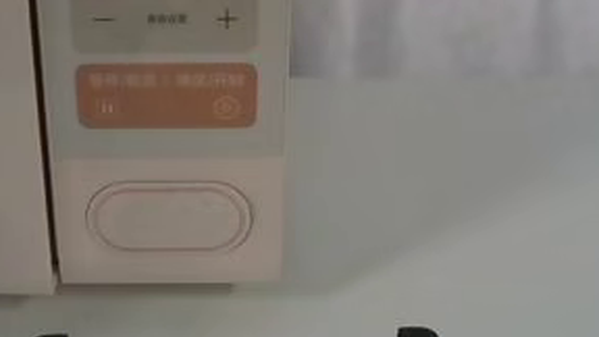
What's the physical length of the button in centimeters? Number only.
5.8
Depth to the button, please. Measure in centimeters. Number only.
28.6
